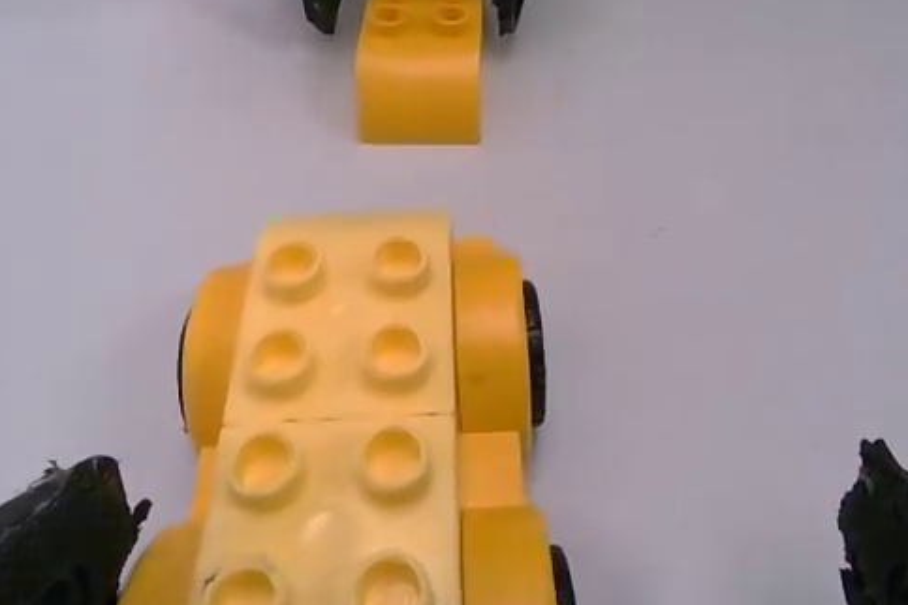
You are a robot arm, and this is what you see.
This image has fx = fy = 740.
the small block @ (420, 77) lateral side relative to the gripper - Left.
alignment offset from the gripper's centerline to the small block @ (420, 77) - 0.02 meters to the left, 0.03 meters up.
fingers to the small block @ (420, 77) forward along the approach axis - 0.11 meters.
